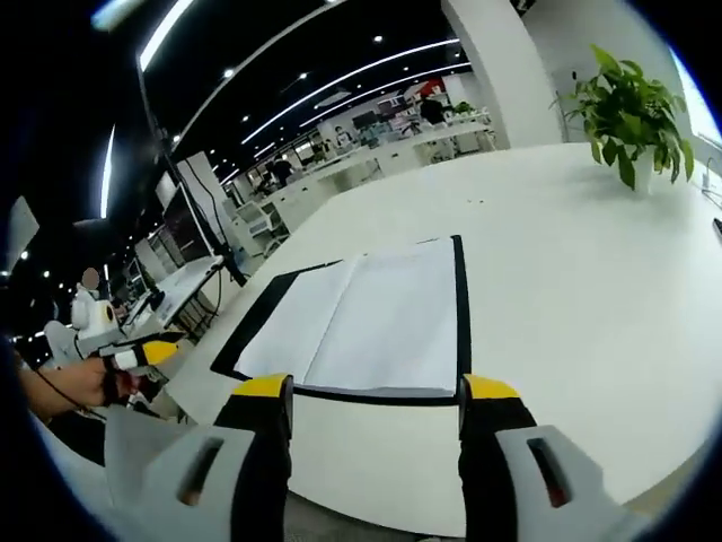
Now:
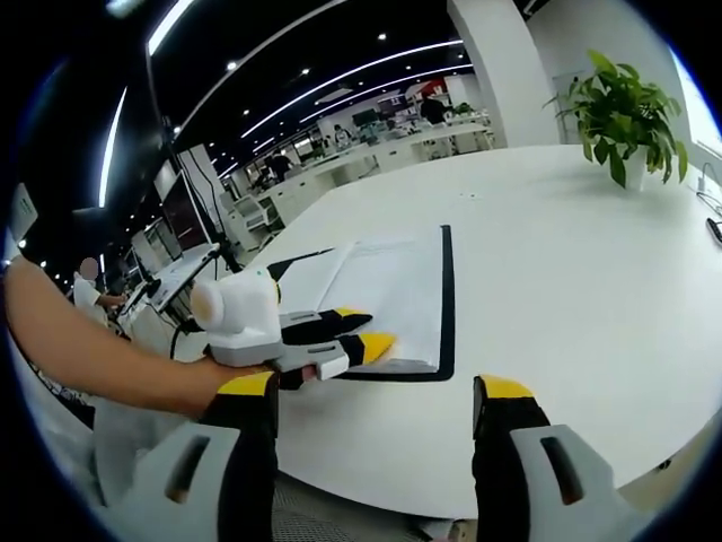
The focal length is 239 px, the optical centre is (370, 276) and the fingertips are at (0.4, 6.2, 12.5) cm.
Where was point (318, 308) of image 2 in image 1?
[328, 327]
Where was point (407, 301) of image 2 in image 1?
[420, 320]
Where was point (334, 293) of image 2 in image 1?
[344, 310]
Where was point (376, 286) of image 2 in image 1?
[387, 303]
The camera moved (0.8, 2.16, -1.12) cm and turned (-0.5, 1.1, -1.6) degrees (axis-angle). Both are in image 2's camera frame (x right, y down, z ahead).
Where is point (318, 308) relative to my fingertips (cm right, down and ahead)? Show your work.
Same point in image 1: (328, 327)
Lens distortion: small
Corrected for the turn = (328, 327) rotated by (0.5, -1.1, 1.6) degrees = (322, 324)
Parallax in y = 324 - 308 = 16 px
Pixels from centre = 324 - 276 = 48 px
Depth = (focal length · move down - pixels from centre · move ahead) / parallax = (239 · 2.16 - 48 · (-1.12)) / 16 = (516.24 - (-53.76)) / 16 = 570 / 16 = 35.6 cm
Right of the camera ≈ -7.9 cm
Down from the camera ≈ 5.0 cm
Offset = (right, down, depth) - fingertips = (-7.9, 5.0, 35.6) - (0.4, 6.2, 12.5) = (-8.3, -1.2, 23.1) cm
Between the fingers? no
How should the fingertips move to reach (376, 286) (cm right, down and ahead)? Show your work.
Same point in image 1: (387, 303)
Lens distortion: small
Corrected for the turn = (387, 303) rotated by (0.5, -1.1, 1.6) degrees = (382, 301)
Parallax in y = 301 - 286 = 15 px
Pixels from centre = 301 - 276 = 25 px
Depth = (focal length · move down - pixels from centre · move ahead) / parallax = (239 · 2.16 - 25 · (-1.12)) / 15 = (516.24 - (-28)) / 15 = 544.24 / 15 = 36.3 cm
Right of the camera = (x - centre x) · depth / focal length = (376 - 370) · 36.3 / 239 = 0.9 cm
Down from the camera = (y - centre y) · depth / focal length = (286 - 276) · 36.3 / 239 = 1.5 cm
Offset = (right, down, depth) - fingertips = (0.9, 1.5, 36.3) - (0.4, 6.2, 12.5) = (0.5, -4.7, 23.8) cm
Between the fingers? no
